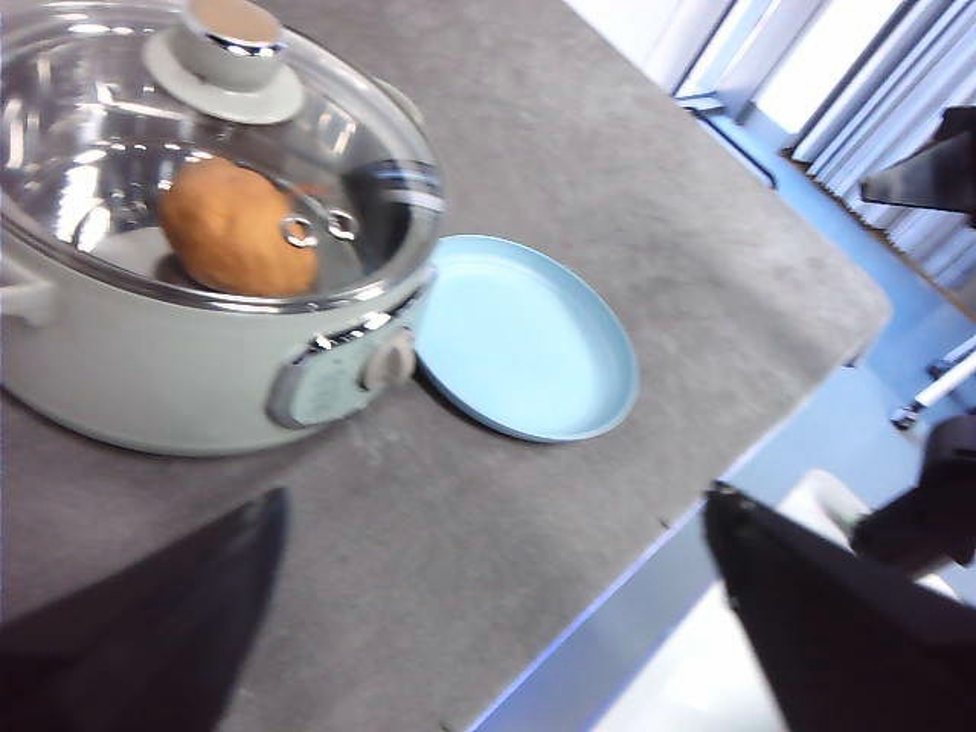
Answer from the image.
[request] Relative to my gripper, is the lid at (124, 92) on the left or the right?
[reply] left
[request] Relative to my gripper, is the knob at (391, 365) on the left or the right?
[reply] left
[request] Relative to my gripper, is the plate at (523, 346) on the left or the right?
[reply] right
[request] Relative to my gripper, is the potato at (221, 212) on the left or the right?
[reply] left
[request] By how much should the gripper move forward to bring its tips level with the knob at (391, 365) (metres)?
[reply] 0.231 metres
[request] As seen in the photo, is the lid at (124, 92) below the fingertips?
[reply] no
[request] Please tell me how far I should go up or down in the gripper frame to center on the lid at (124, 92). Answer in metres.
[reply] 0.079 metres up
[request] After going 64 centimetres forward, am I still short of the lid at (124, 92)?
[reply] no
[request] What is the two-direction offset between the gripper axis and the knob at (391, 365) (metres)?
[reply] 0.058 metres left, 0.057 metres down
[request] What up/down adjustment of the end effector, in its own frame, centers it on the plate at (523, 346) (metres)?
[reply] 0.103 metres down
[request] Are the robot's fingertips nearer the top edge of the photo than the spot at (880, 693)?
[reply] yes
